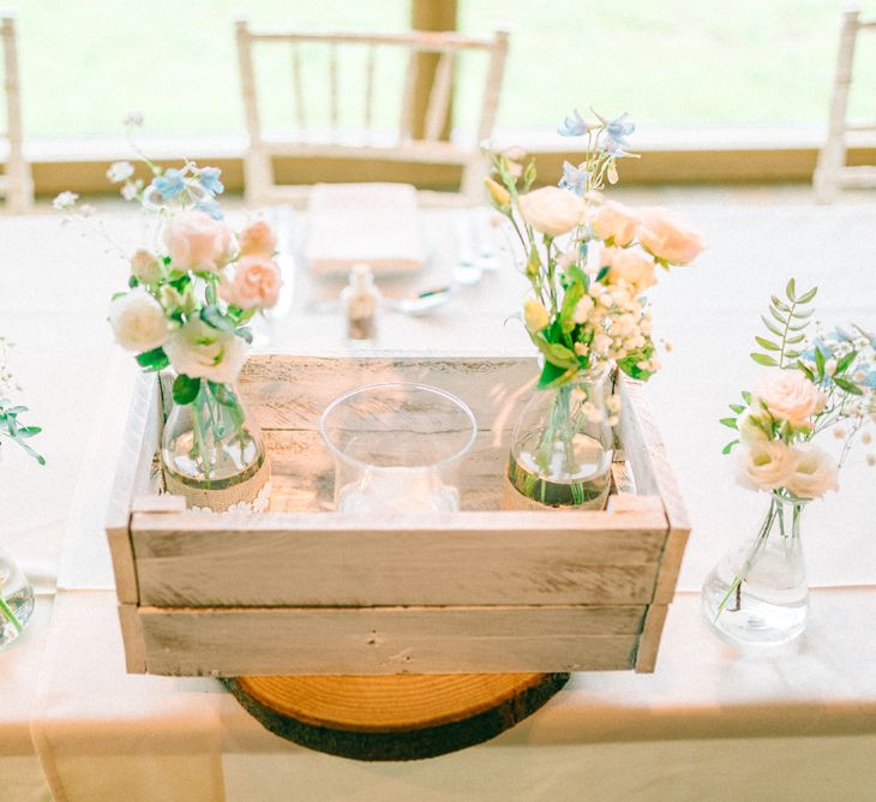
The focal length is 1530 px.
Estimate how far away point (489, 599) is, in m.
1.232
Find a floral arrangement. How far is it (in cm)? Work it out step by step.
Location: (192, 305)
Edge pixels: (138, 118), (225, 478)
Size in the image = sqrt((225 - 138)^2 + (478 - 118)^2) = 370 px
True size ≈ 28.7 cm
Depth = focal length * true size / size in the image = 1530 * 28.7 / 370 = 118.7 cm
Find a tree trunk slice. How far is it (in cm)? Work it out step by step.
Location: (395, 710)
Edge pixels: (249, 712), (568, 678)
Size in the image = sqrt((568 - 249)^2 + (712 - 678)^2) = 321 px
True size ≈ 26.3 cm
Depth = focal length * true size / size in the image = 1530 * 26.3 / 321 = 125.4 cm
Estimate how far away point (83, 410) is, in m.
1.596
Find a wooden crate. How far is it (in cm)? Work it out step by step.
Location: (390, 562)
Edge pixels: (112, 548), (683, 548)
Size in the image = 683 - 112 = 571 px
True size ≈ 45.9 cm
Depth = focal length * true size / size in the image = 1530 * 45.9 / 571 = 123.0 cm
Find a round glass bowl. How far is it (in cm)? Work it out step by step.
Location: (397, 448)
Edge pixels: (330, 449), (471, 447)
Size in the image = sqrt((471 - 330)^2 + (449 - 447)^2) = 141 px
True size ≈ 12.0 cm
Depth = focal length * true size / size in the image = 1530 * 12.0 / 141 = 130.2 cm
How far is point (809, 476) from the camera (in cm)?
121.1
